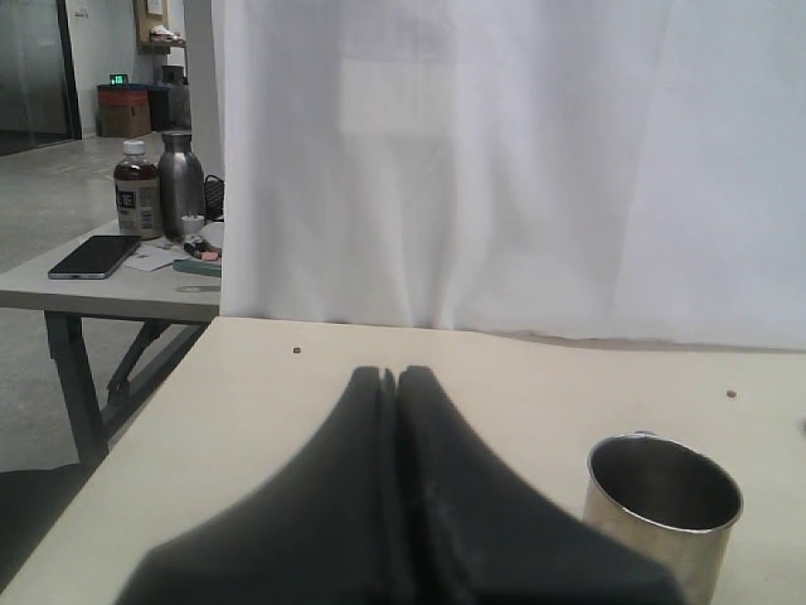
### I need the actual distance from the dark phone at (96, 259) to the mug at (661, 498), not the on-screen one. I need it in cm.
82.3

### Give an estimate of the overall length of the brown bottle. I need it in cm.
16.3

### Which one is closer up, the mug or the brown bottle?
mug

### Looking at the brown bottle, how wide is it in cm?
6.9

### Find the distance between the dark phone and the camera. I need it in cm.
92.0

